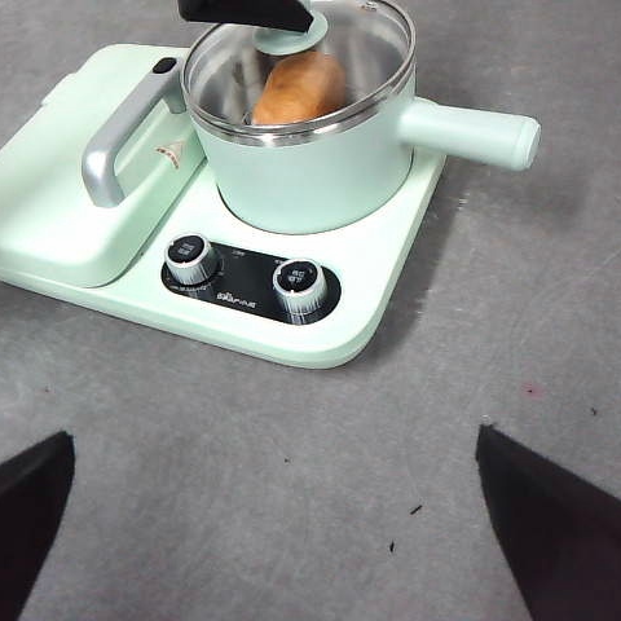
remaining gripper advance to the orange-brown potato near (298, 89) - 297 mm
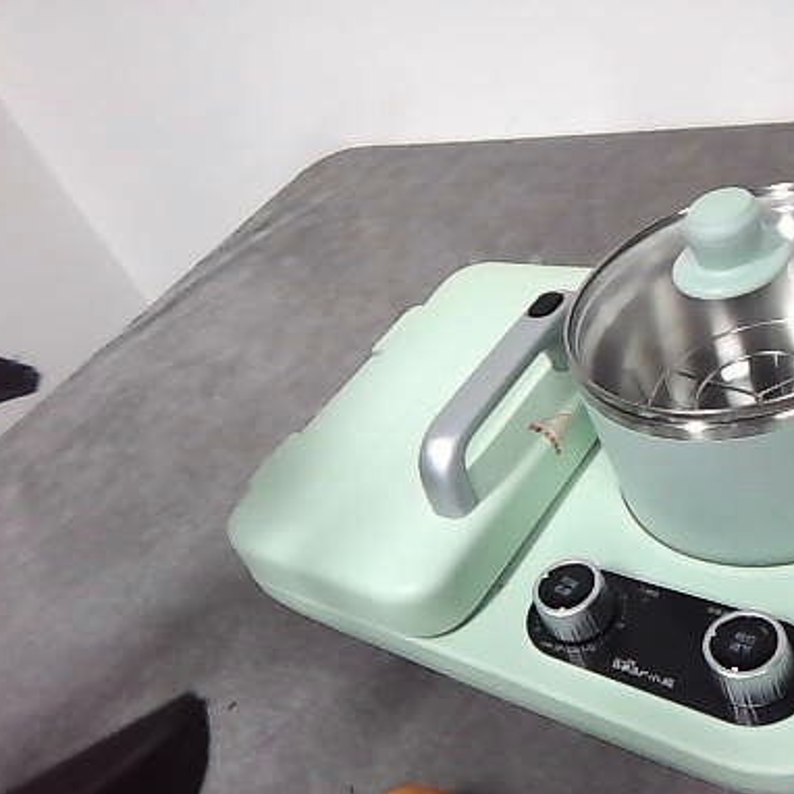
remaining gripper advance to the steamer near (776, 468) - 240 mm
